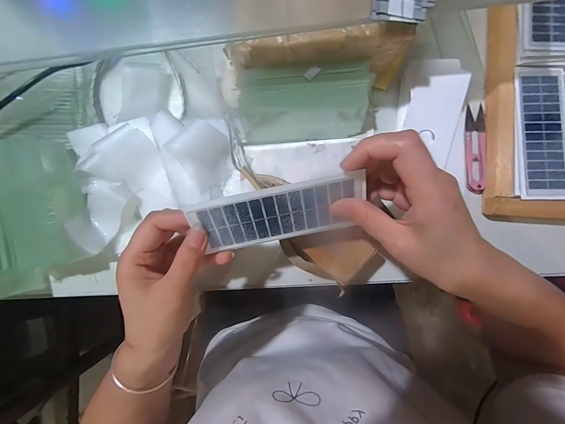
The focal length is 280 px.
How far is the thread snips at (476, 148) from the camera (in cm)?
32.3
